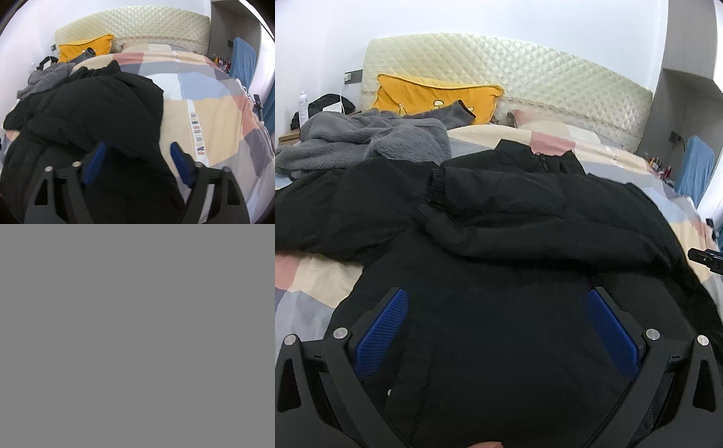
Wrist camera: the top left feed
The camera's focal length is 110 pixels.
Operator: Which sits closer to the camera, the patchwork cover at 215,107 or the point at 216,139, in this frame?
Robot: The point at 216,139.
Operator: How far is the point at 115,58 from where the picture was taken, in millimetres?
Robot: About 559mm.
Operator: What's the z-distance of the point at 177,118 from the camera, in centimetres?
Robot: About 27.7cm.
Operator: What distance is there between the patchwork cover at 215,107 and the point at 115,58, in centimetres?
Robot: About 56.8cm.
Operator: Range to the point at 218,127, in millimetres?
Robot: About 235mm.
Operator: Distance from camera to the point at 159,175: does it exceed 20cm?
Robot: No.
